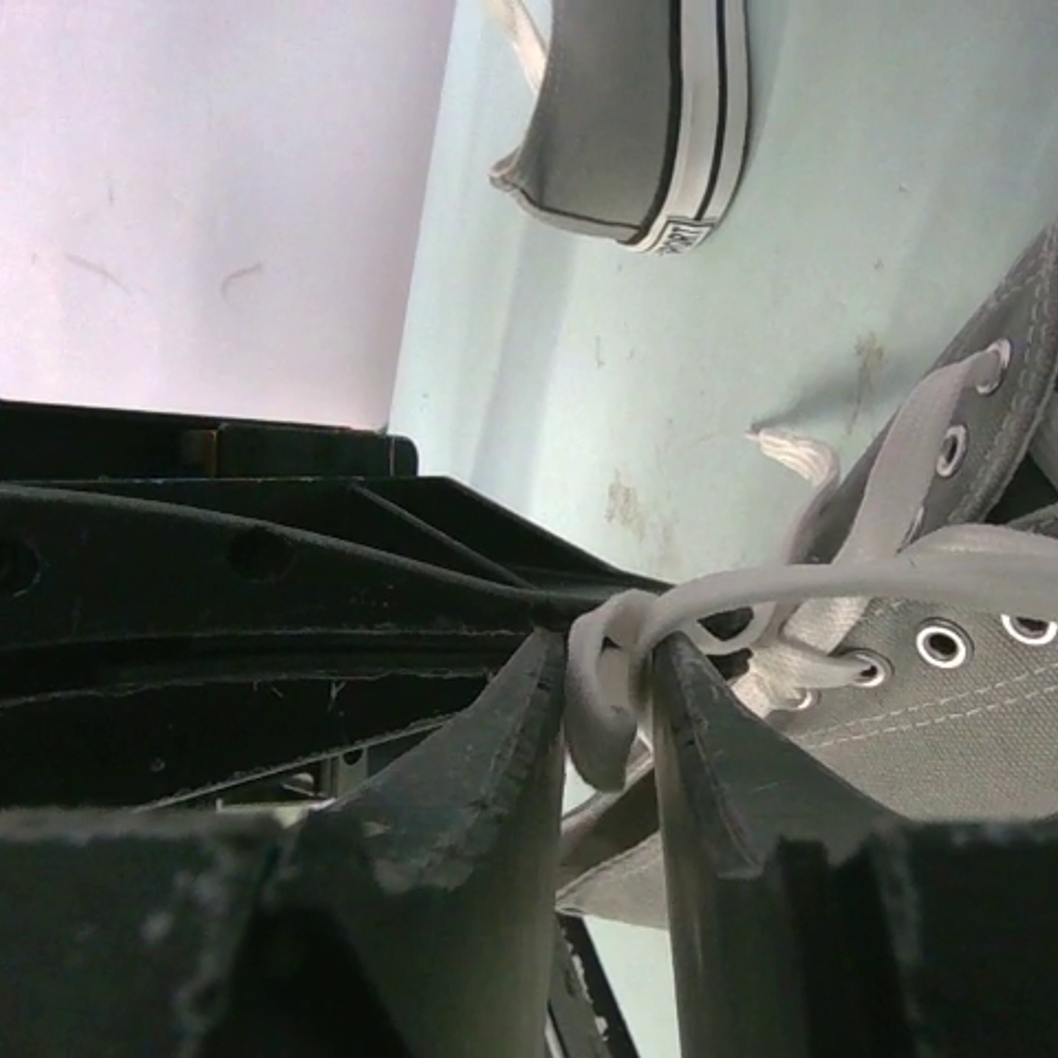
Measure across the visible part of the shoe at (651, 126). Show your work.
Physical size ≈ 6.8 cm
Opposite edges: (530, 126), (746, 126)
Size in the image = 746 - 530 = 216 px
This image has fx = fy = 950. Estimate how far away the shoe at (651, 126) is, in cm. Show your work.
Depth = focal length × physical size / size in the image = 950 × 6.8 / 216 = 29.9 cm
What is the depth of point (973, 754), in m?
0.158
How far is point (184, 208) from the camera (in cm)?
65.5
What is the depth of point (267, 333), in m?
0.724
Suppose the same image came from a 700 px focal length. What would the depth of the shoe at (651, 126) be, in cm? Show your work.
Depth = focal length × physical size / size in the image = 700 × 6.8 / 216 = 22.0 cm
